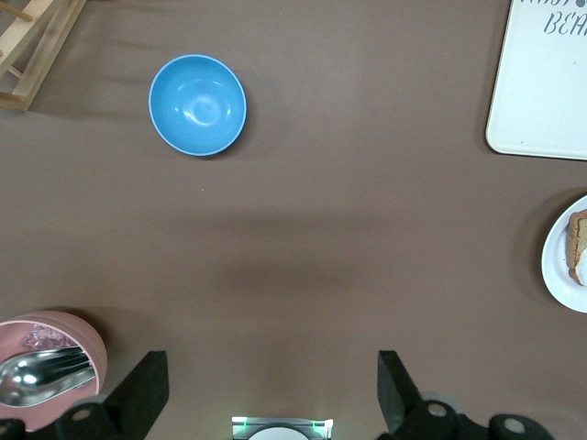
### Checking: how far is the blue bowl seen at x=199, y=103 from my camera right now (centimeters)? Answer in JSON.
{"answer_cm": 52.3}

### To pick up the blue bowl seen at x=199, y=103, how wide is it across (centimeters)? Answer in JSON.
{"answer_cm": 13.5}

